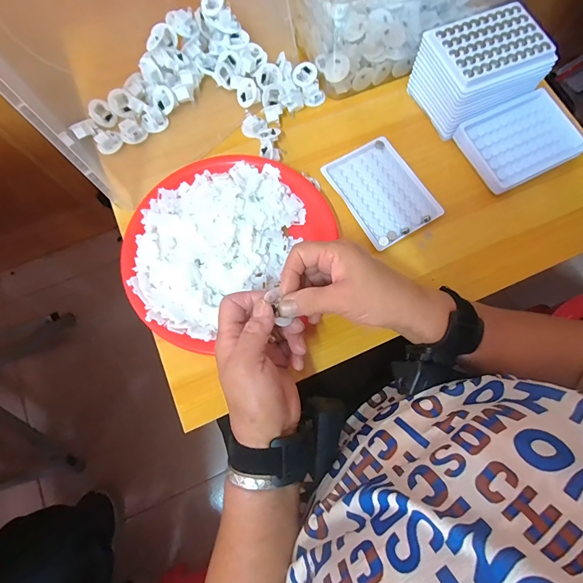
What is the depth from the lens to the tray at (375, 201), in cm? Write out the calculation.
Edge pixels: (353, 150), (412, 232)
True span parallel to the image plane ≈ 12.3 cm
Span in the image = √((412 − 353)² + (232 − 150)²) = 101 px
Focal length ≈ 350 px
Distance from the camera = focal length × true span ÷ span in the image = 350 × 12.3 ÷ 101 = 42.6 cm
